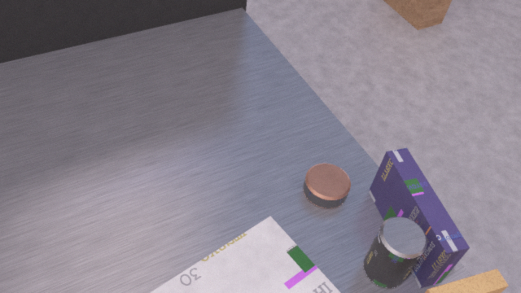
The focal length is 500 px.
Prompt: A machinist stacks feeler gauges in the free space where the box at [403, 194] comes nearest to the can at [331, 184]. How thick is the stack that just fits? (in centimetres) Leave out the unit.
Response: 4.2

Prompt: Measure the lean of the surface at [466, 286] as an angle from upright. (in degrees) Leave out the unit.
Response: 90

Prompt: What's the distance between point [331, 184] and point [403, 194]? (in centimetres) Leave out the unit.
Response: 13.5

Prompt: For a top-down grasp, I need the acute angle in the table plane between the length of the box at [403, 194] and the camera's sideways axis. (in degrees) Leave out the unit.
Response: 73

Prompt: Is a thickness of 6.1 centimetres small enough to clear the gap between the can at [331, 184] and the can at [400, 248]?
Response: yes

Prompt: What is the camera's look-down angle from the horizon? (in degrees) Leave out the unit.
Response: 49

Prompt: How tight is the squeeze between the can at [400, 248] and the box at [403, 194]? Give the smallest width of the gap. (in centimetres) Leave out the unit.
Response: 0.6

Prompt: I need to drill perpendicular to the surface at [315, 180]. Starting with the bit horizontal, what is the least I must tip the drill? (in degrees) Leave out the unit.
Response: 90

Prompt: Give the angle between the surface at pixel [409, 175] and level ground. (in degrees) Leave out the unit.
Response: 0

